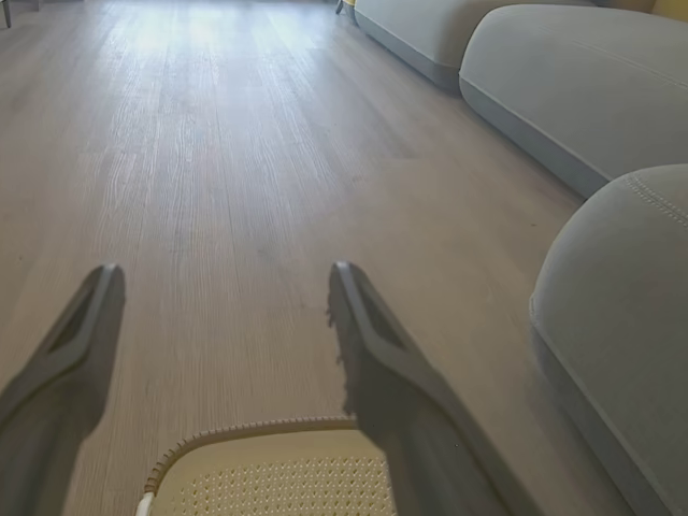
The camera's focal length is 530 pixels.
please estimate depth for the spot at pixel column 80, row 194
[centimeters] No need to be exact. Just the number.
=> 104
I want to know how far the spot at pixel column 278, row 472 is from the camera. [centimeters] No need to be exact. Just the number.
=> 53
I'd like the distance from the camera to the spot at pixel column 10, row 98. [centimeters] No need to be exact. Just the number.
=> 141
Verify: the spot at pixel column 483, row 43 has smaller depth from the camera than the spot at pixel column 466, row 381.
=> no
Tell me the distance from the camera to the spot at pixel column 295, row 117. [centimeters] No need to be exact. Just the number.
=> 156
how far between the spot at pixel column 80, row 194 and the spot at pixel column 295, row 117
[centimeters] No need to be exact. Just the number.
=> 72
